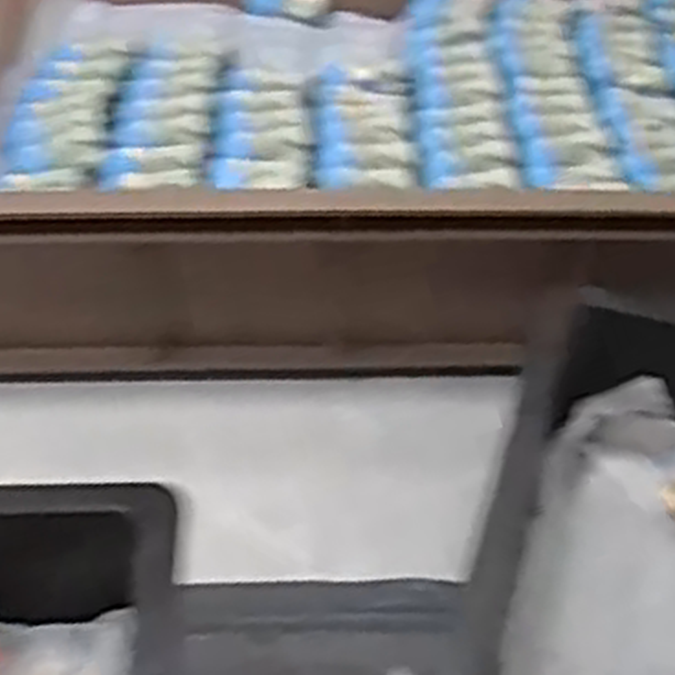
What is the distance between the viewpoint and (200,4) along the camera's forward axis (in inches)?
34.06

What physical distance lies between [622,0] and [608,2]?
12 mm

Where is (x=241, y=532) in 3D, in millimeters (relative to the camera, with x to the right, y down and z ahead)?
(-45, 91, 552)

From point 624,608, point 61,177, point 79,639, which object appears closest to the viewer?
point 79,639

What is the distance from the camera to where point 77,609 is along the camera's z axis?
0.491 meters

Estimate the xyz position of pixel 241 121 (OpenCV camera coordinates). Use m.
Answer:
(-0.059, -0.132, 0.695)

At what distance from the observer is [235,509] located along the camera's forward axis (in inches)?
22.15

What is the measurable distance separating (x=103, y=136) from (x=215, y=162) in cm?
7.1

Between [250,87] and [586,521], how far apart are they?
1.156 ft

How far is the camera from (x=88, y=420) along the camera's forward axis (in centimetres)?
61.2

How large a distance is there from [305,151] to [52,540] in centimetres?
28.2

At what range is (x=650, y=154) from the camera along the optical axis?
67.7 centimetres

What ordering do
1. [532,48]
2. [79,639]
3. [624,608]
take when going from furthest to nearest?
1. [532,48]
2. [624,608]
3. [79,639]

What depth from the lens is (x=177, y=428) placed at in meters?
0.612

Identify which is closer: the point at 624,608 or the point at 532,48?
the point at 624,608

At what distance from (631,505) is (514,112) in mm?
274

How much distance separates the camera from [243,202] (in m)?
0.607

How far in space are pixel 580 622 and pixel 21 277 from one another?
32.1cm

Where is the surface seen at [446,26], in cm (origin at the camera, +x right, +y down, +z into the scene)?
(7.8, -22.1, 79.9)

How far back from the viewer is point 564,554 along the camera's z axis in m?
0.532

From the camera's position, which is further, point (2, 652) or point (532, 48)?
point (532, 48)

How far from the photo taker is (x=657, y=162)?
2.204 feet
